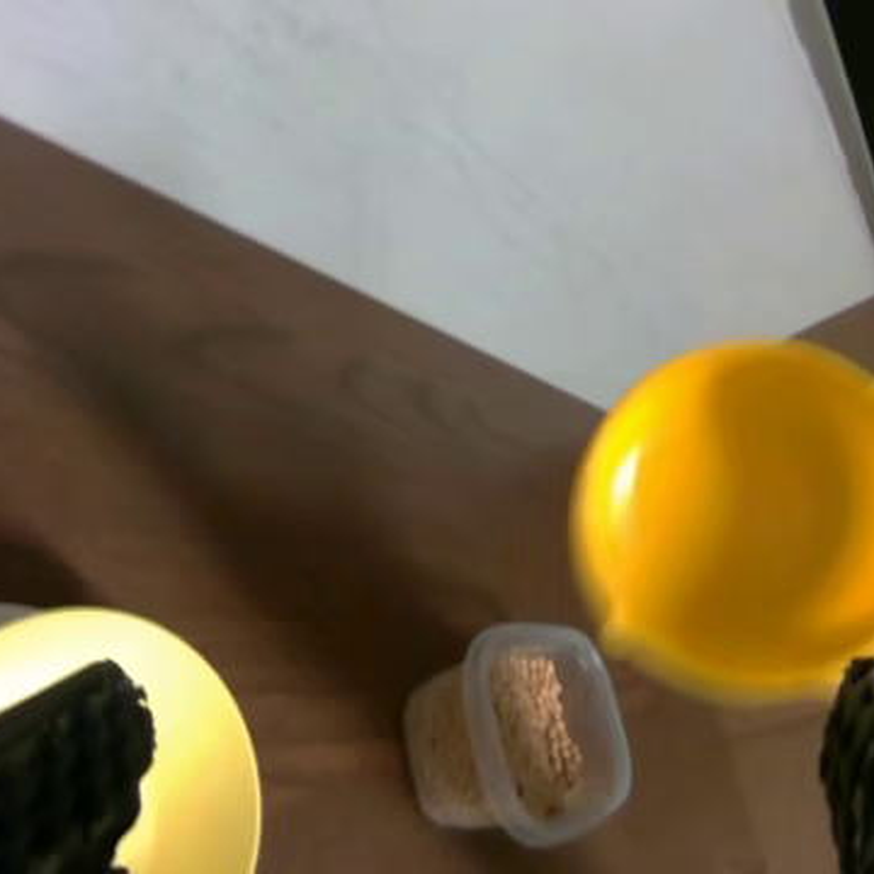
Prompt: lateral offset of the scoop at 758,496 from the gripper fingers?
A) right 5.4 centimetres B) left 5.4 centimetres
Response: A

Prompt: In the approach direction, what's the distance between the fingertips and the scoop at 758,496?
A) 6.9 centimetres B) 2.2 centimetres C) 12.2 centimetres D) 3.9 centimetres
Response: A

